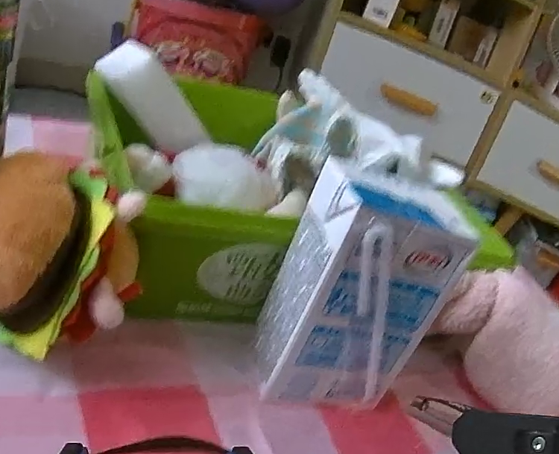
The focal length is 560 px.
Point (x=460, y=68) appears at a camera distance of 1028 mm.
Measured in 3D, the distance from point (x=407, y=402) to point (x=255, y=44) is 954 mm.
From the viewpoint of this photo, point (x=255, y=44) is 1103 mm away.
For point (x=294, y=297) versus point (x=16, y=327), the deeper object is point (x=294, y=297).
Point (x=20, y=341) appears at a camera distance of 198 mm.
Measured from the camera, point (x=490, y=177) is 1136 mm away.
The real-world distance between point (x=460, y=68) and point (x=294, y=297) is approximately 940 mm.
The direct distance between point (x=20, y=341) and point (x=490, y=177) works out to 1102 mm.
